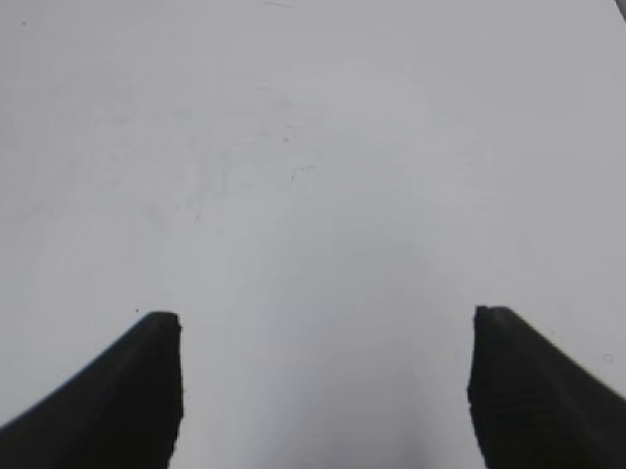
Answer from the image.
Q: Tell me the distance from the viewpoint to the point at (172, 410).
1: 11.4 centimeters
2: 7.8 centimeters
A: 1
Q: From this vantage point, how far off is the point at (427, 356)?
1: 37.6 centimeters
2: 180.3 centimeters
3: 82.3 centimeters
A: 1
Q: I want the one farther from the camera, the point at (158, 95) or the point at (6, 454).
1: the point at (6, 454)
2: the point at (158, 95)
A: 2
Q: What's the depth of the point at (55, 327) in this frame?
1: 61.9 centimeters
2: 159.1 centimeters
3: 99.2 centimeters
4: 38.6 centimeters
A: 4
